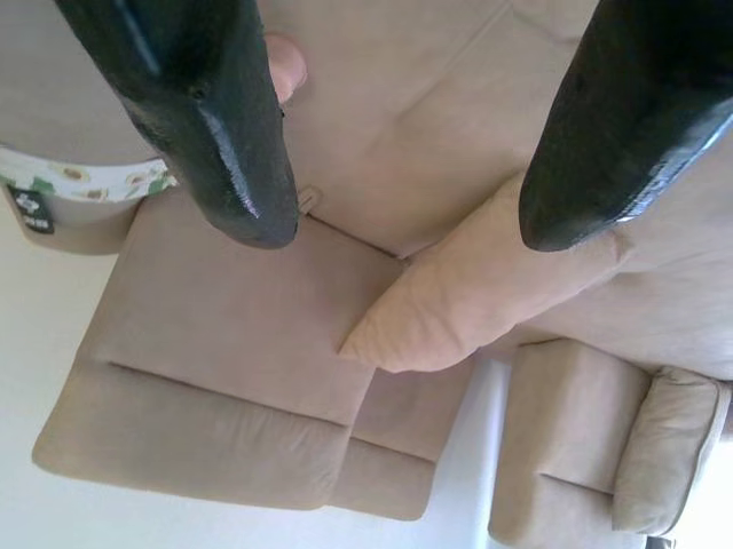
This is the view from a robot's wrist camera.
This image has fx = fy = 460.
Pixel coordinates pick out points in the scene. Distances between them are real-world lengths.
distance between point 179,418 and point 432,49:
0.777 meters.
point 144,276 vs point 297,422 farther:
Point 297,422.
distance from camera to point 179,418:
0.886 meters.
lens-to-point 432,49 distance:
0.543 meters.
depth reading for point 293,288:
0.943 meters.
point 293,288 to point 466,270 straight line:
0.360 meters.
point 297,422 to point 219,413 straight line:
0.163 meters.
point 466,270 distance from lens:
0.781 meters.
